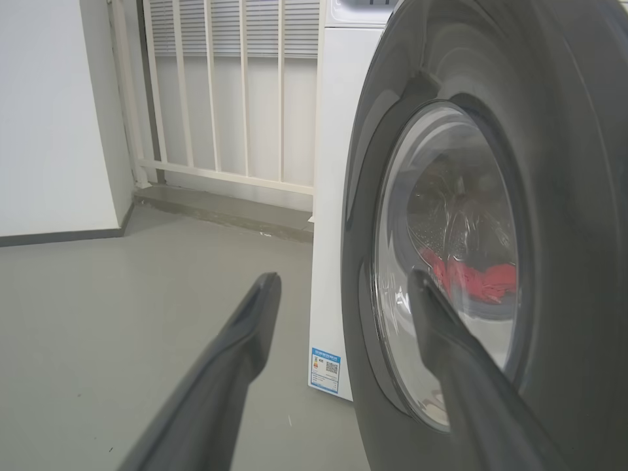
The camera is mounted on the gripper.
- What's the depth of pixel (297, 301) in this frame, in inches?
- 41 in
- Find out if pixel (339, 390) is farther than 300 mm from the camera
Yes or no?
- yes
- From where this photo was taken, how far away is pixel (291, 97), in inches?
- 56 in
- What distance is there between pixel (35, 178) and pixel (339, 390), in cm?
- 153 cm
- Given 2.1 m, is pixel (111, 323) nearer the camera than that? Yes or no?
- yes
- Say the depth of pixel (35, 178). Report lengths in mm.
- 1411 mm
